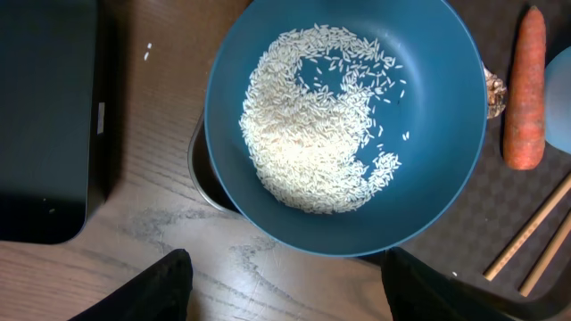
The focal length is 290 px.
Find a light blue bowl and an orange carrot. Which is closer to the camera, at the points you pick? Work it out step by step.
Light blue bowl: at (419, 29), depth ≈ 21.6 cm
Orange carrot: at (524, 133), depth ≈ 24.9 cm
Comparison: 21.6 < 24.9
Closer: light blue bowl
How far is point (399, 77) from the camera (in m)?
0.241
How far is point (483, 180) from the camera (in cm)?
27.3
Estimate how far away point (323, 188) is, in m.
0.247
